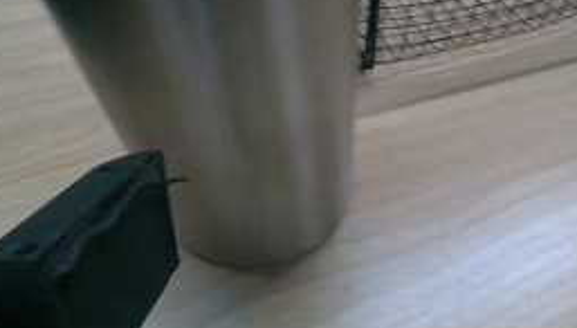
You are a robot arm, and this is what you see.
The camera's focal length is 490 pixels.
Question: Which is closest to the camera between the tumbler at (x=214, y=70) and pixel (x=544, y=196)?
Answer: The tumbler at (x=214, y=70).

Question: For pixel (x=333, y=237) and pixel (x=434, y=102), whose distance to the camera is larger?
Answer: Pixel (x=434, y=102).

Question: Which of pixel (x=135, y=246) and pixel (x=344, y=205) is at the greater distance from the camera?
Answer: Pixel (x=344, y=205).

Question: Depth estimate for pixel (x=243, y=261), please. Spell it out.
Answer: Twenty centimetres.

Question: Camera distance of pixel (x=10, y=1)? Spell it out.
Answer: Thirty-four centimetres.

